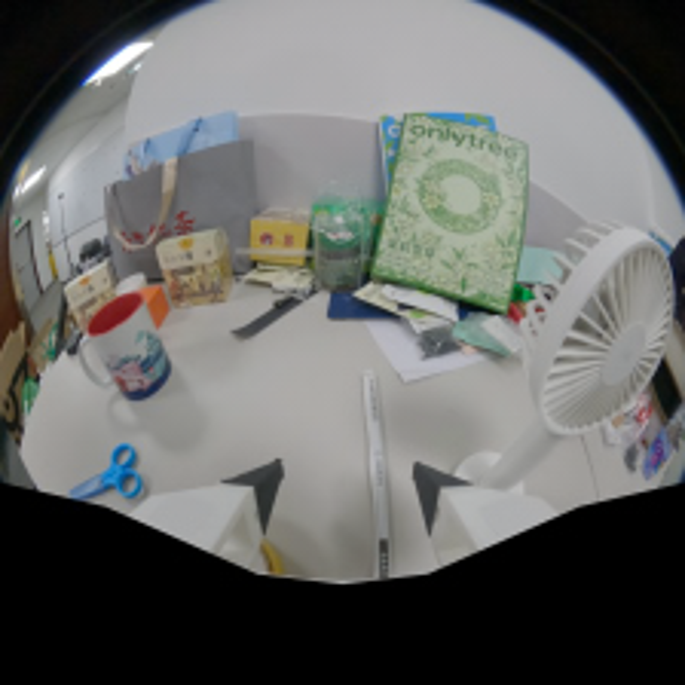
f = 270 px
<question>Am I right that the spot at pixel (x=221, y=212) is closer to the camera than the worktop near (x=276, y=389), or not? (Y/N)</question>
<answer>N</answer>
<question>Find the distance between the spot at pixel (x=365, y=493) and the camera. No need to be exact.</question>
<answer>18 cm</answer>
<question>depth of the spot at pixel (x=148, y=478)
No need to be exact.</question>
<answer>16 cm</answer>
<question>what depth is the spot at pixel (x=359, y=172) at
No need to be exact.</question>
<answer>40 cm</answer>
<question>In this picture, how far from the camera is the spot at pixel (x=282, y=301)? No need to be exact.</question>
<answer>36 cm</answer>
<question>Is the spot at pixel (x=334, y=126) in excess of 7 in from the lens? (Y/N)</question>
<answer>Y</answer>
